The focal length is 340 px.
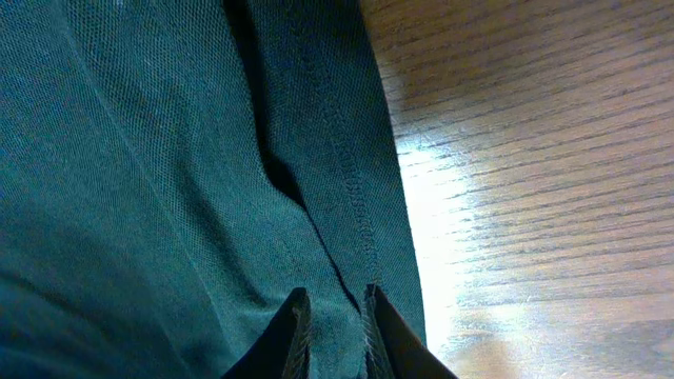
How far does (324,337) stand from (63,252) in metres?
0.129

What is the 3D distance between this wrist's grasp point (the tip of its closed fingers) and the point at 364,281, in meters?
0.048

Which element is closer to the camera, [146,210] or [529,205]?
[529,205]

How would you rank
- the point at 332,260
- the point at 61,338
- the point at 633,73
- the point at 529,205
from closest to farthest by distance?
1. the point at 633,73
2. the point at 529,205
3. the point at 332,260
4. the point at 61,338

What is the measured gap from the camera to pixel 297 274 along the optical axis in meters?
0.141

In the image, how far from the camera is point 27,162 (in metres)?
0.131

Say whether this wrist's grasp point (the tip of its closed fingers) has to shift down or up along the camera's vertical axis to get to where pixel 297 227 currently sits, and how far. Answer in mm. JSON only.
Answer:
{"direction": "up", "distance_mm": 20}

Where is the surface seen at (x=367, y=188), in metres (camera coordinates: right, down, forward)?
(0.011, 0.000, 0.119)

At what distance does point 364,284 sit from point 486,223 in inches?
2.12

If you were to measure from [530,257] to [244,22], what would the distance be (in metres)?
0.125

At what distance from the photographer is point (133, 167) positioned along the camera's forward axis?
0.417 ft

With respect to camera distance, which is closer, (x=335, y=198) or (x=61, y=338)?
(x=335, y=198)

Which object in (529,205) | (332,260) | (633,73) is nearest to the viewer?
(633,73)

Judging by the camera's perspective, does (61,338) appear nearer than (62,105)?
No

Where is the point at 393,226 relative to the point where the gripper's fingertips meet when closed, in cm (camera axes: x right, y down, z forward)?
(2.2, -2.1, 3.2)

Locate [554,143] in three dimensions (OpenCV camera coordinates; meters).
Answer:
(0.067, -0.013, 0.102)

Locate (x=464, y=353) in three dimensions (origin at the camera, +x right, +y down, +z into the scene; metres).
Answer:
(0.063, 0.079, 0.163)

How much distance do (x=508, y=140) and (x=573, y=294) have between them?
7.6 cm

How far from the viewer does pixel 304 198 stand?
0.122 meters

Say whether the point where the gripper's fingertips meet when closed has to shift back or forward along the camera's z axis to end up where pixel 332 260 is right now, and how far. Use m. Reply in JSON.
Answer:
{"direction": "forward", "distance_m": 0.042}

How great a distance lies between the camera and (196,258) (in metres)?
0.142

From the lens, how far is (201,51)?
0.312 feet

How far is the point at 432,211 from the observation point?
0.399 feet

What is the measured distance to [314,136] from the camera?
0.110 m

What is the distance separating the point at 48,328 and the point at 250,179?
17.8cm

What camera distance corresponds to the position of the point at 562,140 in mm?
102

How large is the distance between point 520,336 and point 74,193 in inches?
7.86
